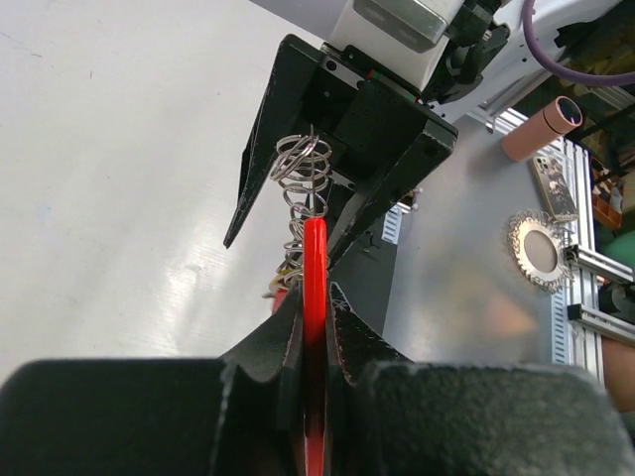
<question>Tell me which of the spot at pixel (x=380, y=297) and the spot at pixel (x=351, y=327) sits nearer to the lens.</question>
<answer>The spot at pixel (x=351, y=327)</answer>
<question>Along the viewing direction, how far away is the spot at pixel (x=104, y=271)?</question>
<answer>46.4 cm</answer>
<question>What's the spatial distance between the spot at pixel (x=351, y=327) and the spot at pixel (x=530, y=167)?</question>
<answer>87.8 cm</answer>
<question>Tell me the distance from the camera to the spot at pixel (x=530, y=167).</question>
<answer>83.0 cm</answer>
<question>the spot at pixel (x=35, y=146) or the spot at pixel (x=615, y=179) nearer to camera</question>
<answer>The spot at pixel (x=35, y=146)</answer>
<question>Let me know whether the spot at pixel (x=340, y=139) is farther from the camera than 50 cm.</question>
<answer>No</answer>
<question>What is the true 3D distance from the spot at pixel (x=615, y=179) to the spot at pixel (x=340, y=139)?</question>
<answer>265.0 cm</answer>
